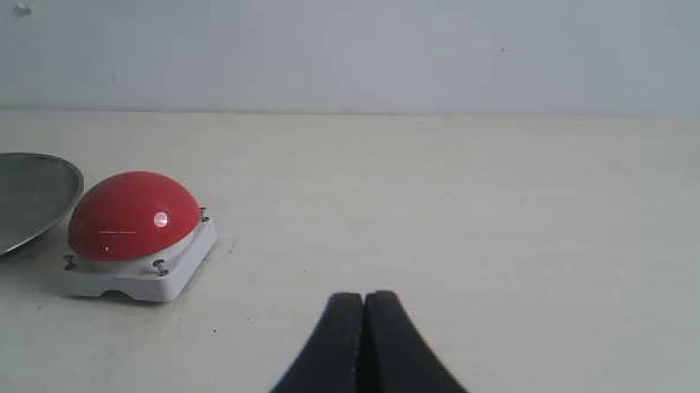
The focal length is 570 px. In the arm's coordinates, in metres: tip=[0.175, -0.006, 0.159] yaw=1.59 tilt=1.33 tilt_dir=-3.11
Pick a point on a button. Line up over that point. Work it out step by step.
Button: pixel (134, 220)
Where the gripper would land: below the image
Offset right in the image: about -0.155 m
Offset up in the image: about 0.232 m
Image right, in the arm's axes = (cos(yaw), sin(yaw)) = (cos(1.59), sin(1.59)) = (-0.019, 1.000)
Image up, in the arm's axes = (-sin(yaw), cos(yaw)) = (-1.000, -0.019)
Move = offset right * image right + offset up * image up = -0.155 * (-0.019, 1.000) + 0.232 * (-1.000, -0.019) = (-0.229, -0.159) m
Goal = tip + move = (0.175, -0.006) + (-0.229, -0.159) = (-0.054, -0.165) m
Length of the move = sqrt((-0.229)^2 + (-0.159)^2) = 0.279 m
Lined up before moving (within 0.02 m)? 0.279 >= 0.02, so no
